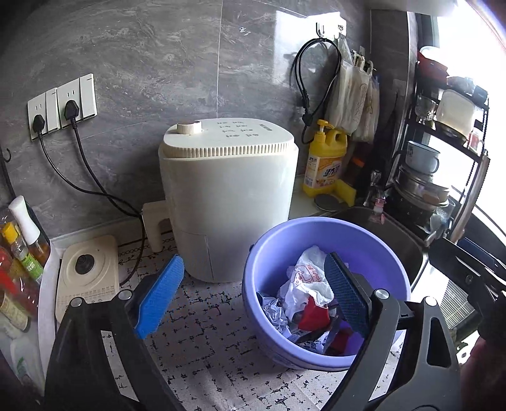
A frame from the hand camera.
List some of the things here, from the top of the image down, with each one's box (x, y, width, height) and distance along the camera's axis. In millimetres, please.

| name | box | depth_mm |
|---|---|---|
| hanging plastic bag | [325, 61, 48, 74] | 469 |
| hanging plastic bag | [352, 77, 27, 67] | 545 |
| white air fryer | [143, 118, 155, 164] | 222 |
| yellow detergent bottle | [302, 120, 45, 77] | 514 |
| yellow sponge | [335, 179, 21, 28] | 579 |
| stainless steel sink | [330, 207, 98, 83] | 450 |
| purple plastic bucket | [242, 217, 168, 154] | 232 |
| crumpled white plastic bag | [279, 245, 55, 77] | 224 |

